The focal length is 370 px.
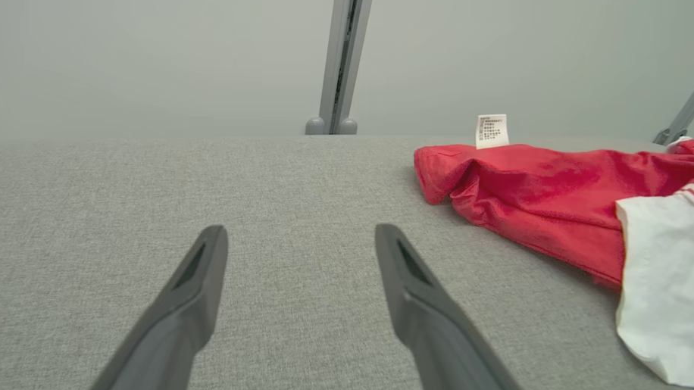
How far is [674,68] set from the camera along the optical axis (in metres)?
0.98

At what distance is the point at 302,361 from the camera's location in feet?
0.64

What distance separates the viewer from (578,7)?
0.80m

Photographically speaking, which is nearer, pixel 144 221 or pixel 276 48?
pixel 144 221

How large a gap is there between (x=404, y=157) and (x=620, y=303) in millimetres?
229

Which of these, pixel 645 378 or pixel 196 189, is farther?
pixel 196 189

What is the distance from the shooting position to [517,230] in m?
0.30

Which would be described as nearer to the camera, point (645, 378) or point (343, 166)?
point (645, 378)

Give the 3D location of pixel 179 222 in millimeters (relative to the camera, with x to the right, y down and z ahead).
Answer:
(-126, 21, 269)

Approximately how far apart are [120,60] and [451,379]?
0.74 metres

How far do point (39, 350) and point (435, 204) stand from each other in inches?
11.71

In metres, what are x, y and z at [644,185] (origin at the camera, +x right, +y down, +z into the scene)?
(0.232, -0.007, 0.306)

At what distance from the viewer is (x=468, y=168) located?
1.005 ft

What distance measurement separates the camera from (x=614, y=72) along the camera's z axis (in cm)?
93.5

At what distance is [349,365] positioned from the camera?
0.656 ft

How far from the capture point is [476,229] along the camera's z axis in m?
0.32

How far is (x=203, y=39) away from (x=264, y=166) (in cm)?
41.0

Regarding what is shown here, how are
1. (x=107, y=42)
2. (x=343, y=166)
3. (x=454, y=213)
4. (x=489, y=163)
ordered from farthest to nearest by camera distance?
(x=107, y=42) > (x=343, y=166) > (x=454, y=213) > (x=489, y=163)

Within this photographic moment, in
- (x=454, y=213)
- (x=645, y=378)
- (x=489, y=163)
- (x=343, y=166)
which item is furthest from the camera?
(x=343, y=166)

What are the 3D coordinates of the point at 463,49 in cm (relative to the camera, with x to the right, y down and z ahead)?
(23.5, -29.5, 78.6)

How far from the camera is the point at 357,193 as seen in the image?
0.34 meters

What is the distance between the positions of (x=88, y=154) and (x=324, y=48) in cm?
48.3

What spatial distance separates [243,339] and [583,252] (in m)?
0.24
